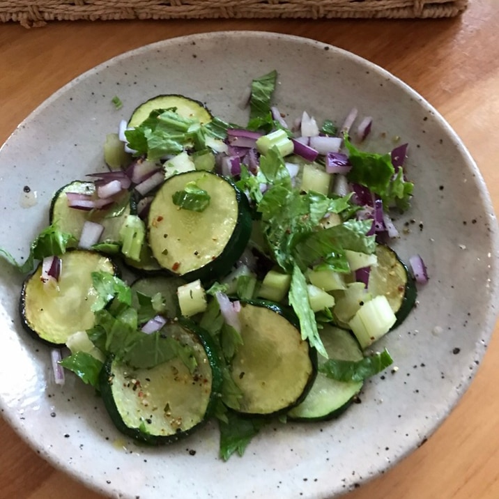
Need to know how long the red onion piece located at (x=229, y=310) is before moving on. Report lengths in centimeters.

1.7

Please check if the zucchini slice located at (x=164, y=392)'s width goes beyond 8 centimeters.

No

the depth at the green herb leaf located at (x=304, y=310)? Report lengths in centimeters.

32.1

